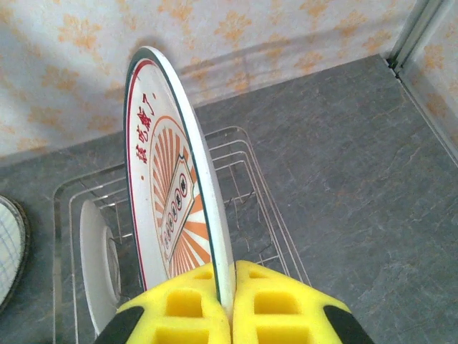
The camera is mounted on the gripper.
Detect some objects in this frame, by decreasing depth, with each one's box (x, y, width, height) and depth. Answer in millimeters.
1. round checkered placemat: [0, 196, 30, 116]; 484 mm
2. metal wire dish rack: [53, 127, 257, 216]; 466 mm

